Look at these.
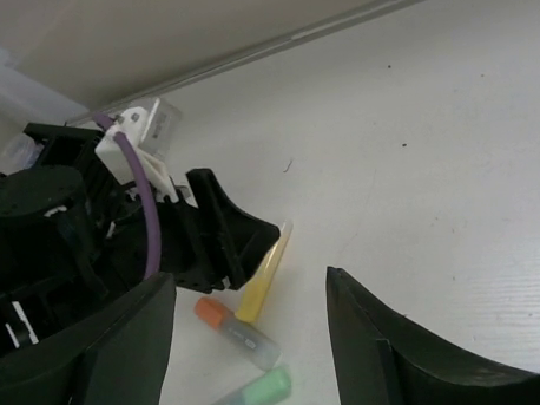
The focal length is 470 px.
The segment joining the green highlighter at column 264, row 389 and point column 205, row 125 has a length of 38cm.
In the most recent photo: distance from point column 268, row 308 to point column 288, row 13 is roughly 41cm
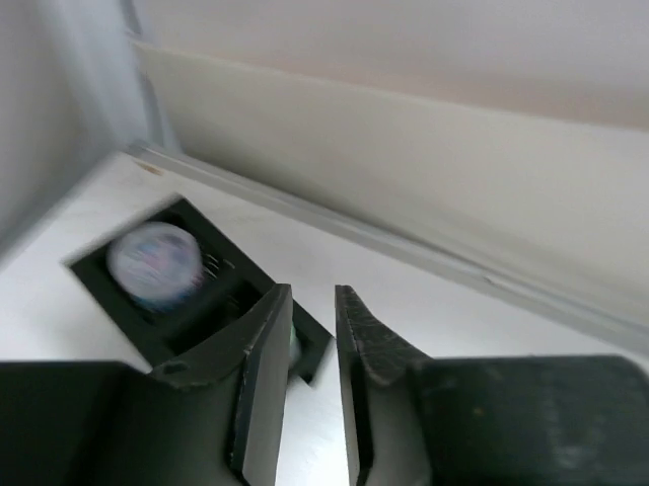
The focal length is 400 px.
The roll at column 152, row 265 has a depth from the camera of 30cm.
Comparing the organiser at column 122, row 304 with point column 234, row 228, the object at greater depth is point column 234, row 228.
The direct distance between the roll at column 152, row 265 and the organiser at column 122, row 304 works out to 3cm.
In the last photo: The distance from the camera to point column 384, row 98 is 39cm.
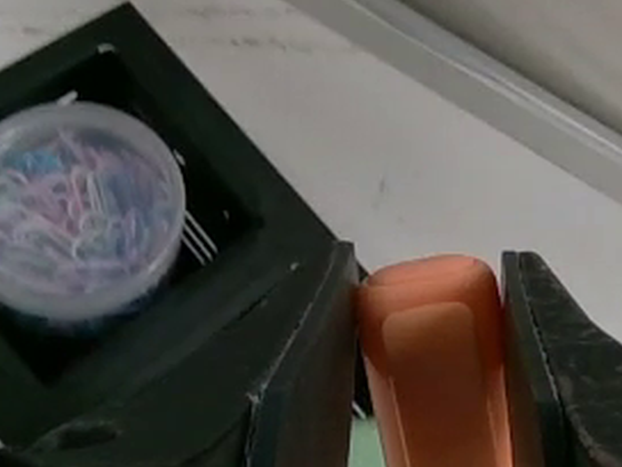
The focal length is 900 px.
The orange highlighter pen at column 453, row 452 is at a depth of 14cm.
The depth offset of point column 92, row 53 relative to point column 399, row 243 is -14cm.
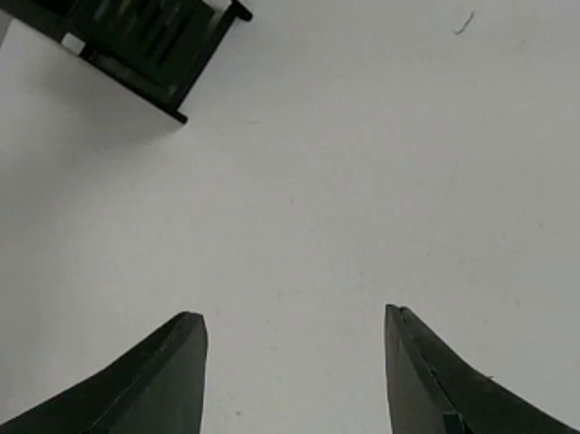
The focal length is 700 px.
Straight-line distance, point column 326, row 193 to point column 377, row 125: 6cm.
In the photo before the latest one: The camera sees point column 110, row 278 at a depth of 26cm.
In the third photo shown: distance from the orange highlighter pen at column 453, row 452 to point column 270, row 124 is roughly 31cm
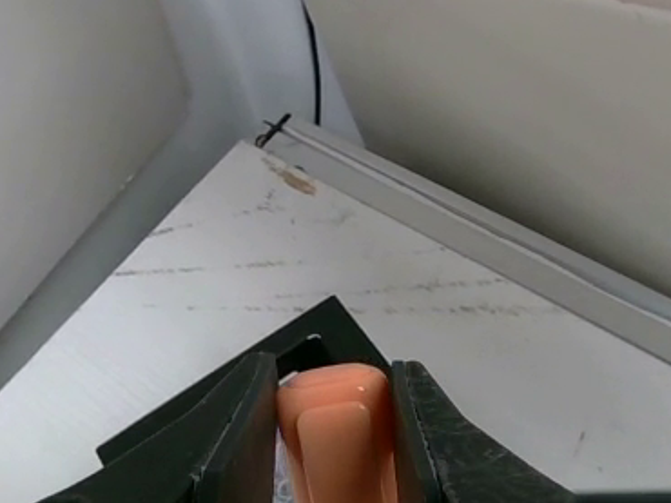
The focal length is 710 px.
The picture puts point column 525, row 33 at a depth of 36cm.
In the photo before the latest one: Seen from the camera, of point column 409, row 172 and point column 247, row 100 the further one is point column 247, row 100.
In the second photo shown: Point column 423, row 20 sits 33cm from the camera.
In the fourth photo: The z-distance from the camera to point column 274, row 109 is 52cm.
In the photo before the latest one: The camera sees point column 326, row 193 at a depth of 47cm.
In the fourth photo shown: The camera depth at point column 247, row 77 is 55cm.
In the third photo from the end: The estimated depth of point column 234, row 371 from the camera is 10cm.
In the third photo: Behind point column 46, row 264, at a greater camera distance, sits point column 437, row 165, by 19cm.
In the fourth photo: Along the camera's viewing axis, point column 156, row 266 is 54cm out.
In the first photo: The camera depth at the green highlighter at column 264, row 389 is 42cm.
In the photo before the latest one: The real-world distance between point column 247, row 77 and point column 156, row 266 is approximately 16cm.
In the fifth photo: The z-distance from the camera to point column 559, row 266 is 44cm.
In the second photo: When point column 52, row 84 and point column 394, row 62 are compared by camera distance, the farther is point column 52, row 84.
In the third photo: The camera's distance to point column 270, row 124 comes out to 44cm.
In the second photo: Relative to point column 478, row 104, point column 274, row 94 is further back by 9cm.
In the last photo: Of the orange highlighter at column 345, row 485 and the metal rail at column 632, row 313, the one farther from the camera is the metal rail.
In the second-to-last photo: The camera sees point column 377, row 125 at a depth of 47cm.
